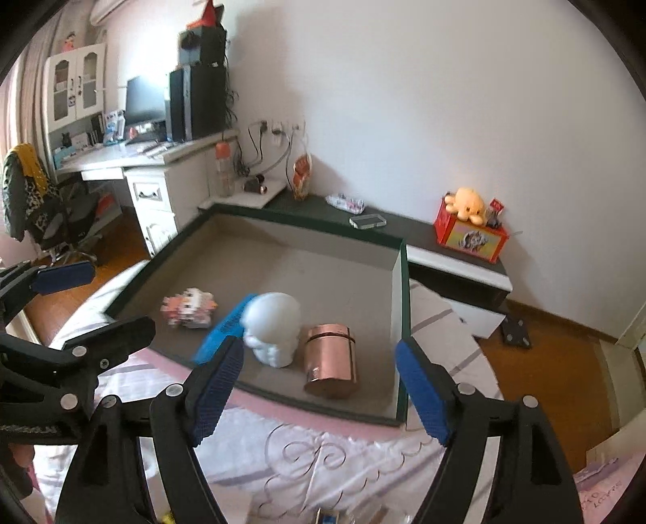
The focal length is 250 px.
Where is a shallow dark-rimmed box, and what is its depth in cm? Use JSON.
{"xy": [404, 323], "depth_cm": 21.4}
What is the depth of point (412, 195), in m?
1.106
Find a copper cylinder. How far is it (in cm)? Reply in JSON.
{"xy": [331, 365], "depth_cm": 18.0}
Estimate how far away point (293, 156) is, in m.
1.142
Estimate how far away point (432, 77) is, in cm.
72.7
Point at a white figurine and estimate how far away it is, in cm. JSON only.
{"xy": [273, 327], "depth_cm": 18.6}
